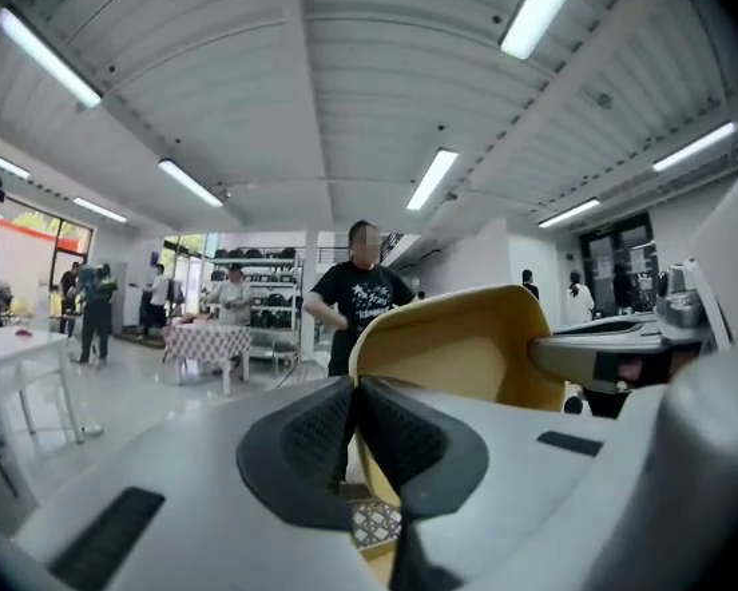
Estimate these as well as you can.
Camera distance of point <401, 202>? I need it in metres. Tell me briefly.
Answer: Somewhere near 3.34m.
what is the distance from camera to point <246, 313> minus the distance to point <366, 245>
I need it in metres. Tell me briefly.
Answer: by 1.60m
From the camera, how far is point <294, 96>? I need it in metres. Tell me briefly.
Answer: Approximately 1.22m.
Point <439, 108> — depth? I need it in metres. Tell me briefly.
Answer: Approximately 1.40m.
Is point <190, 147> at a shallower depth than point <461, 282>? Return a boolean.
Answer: True
